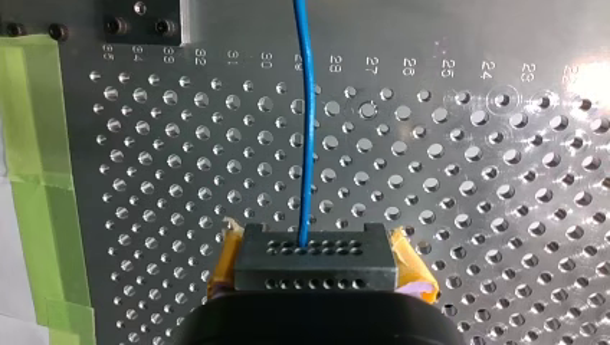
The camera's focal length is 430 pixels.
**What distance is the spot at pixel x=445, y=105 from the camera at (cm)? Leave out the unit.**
23.7

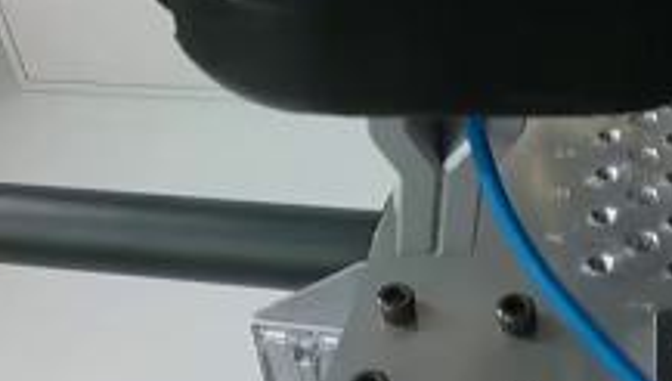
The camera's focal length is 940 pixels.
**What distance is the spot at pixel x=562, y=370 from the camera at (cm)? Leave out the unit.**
21.7

